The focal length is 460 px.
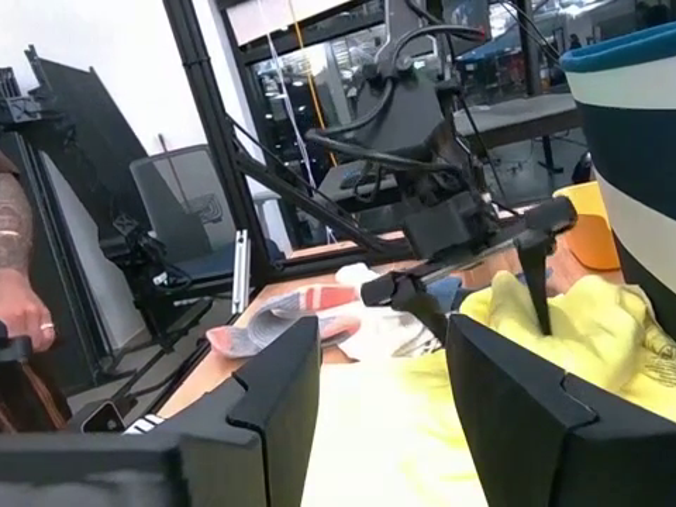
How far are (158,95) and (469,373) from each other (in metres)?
3.463

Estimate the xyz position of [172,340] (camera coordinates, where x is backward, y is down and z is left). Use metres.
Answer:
(-2.706, 0.509, 0.970)

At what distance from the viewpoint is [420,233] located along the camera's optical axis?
0.350 m

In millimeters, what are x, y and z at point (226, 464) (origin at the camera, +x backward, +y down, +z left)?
(-46, 21, 11)

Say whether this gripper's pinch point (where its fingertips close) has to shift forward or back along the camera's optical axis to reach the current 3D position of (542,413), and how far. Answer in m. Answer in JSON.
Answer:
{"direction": "back", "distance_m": 0.046}

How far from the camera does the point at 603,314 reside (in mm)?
346

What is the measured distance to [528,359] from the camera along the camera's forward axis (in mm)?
79

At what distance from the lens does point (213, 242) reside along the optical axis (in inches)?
110.33

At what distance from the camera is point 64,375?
269.2cm

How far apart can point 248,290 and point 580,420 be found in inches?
29.49

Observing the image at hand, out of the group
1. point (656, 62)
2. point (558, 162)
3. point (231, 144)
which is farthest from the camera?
point (558, 162)

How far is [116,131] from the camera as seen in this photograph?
293.7 centimetres

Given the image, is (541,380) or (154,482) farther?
(541,380)

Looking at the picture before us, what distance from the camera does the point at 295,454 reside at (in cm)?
7.6

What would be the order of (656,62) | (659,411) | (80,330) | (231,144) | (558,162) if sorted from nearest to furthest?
(656,62), (659,411), (231,144), (80,330), (558,162)

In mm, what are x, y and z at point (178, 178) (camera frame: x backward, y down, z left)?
(-2703, -443, 935)

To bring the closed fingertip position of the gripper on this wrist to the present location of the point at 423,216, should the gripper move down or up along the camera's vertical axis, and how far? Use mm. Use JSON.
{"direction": "up", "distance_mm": 47}

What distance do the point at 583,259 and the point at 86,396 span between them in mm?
2688

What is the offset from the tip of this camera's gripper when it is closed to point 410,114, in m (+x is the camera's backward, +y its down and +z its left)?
(-0.218, -0.118, -0.039)

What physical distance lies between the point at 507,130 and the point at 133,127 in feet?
9.220

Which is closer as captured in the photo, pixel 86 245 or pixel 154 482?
pixel 154 482

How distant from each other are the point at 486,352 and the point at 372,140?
268mm

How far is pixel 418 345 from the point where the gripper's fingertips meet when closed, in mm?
386

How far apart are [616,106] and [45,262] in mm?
2935

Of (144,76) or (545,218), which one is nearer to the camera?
(545,218)

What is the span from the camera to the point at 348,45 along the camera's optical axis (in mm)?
3577

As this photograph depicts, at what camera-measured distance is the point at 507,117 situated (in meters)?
1.209
